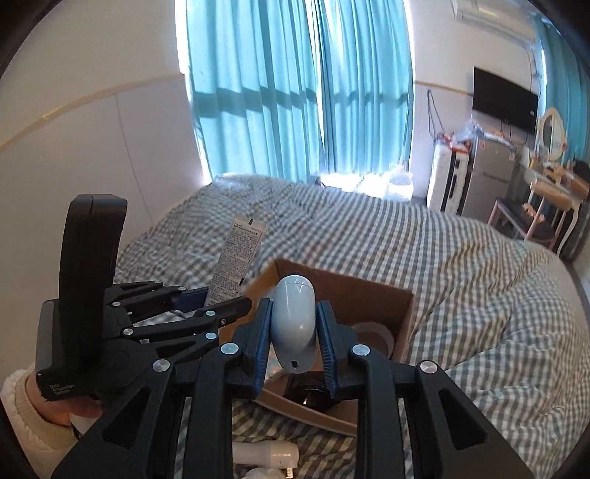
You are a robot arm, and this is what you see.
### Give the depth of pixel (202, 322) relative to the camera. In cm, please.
About 13.6 centimeters from the camera.

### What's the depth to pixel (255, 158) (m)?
Close to 1.383 meters.

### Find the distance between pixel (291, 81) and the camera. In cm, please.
Close to 142.4 centimeters.

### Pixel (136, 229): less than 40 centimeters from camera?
Nope

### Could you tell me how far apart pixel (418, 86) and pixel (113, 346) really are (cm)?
The distance is about 238.7 centimeters.

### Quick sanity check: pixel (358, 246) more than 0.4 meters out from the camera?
Yep

